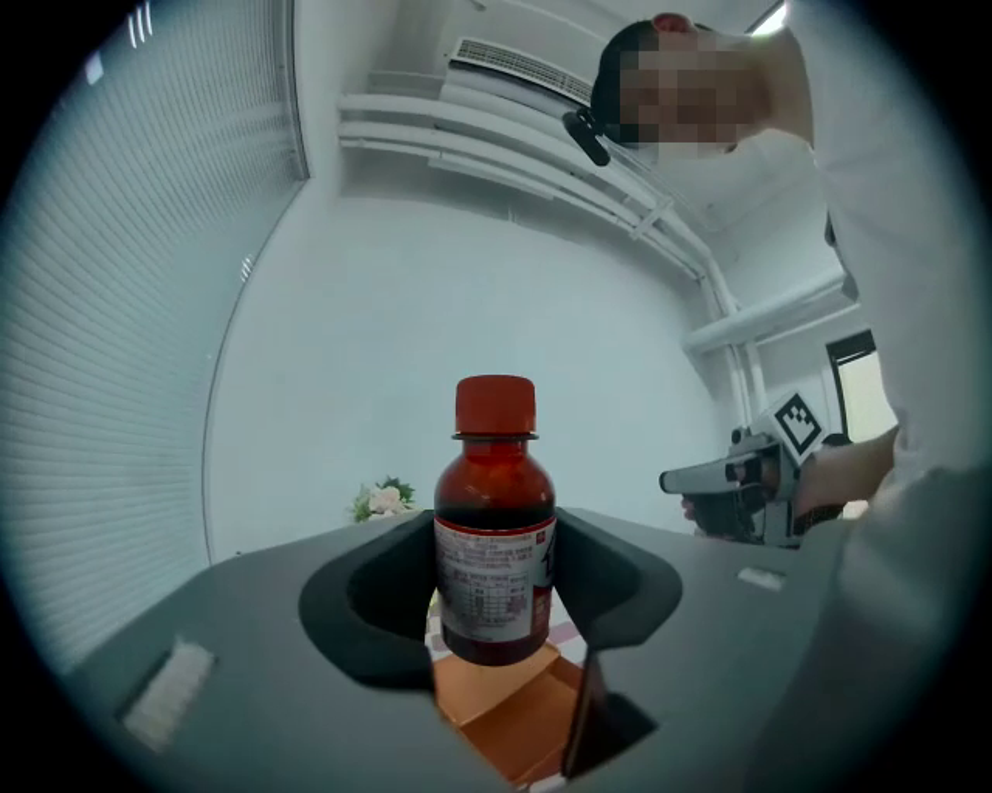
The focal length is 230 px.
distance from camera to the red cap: 9.6 cm
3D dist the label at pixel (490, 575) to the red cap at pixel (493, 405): 7.0 cm
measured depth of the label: 7.9 cm
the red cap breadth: 3.4 cm
